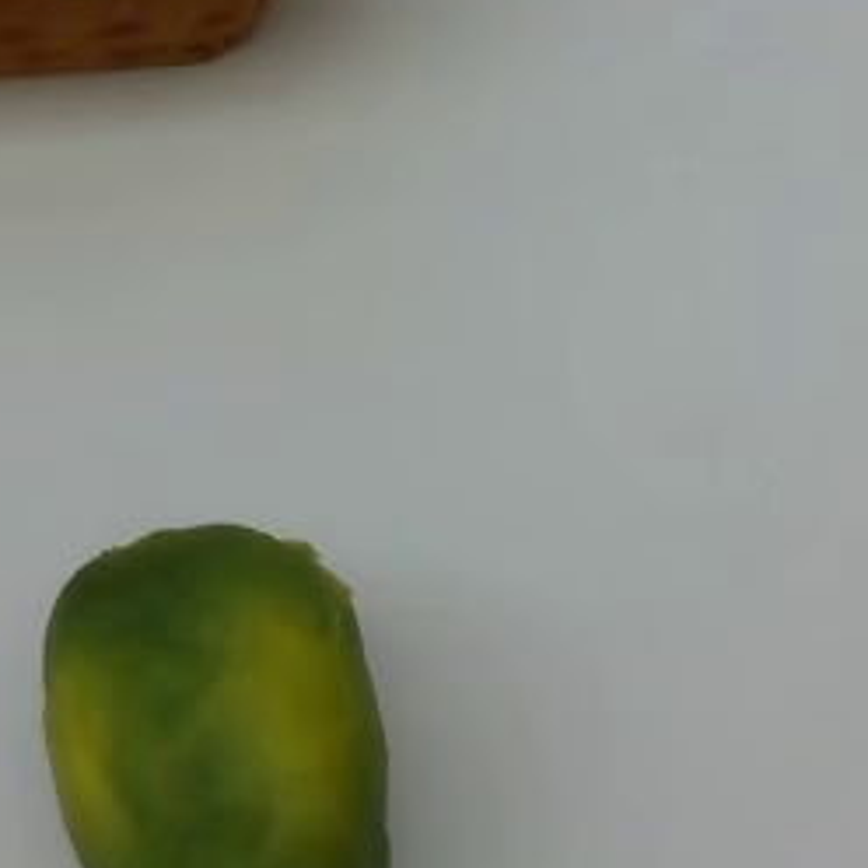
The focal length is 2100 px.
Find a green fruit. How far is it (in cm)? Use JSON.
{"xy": [211, 750], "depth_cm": 35.6}
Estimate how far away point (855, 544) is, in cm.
43.6
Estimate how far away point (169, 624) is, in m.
0.372
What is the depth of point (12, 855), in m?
0.408
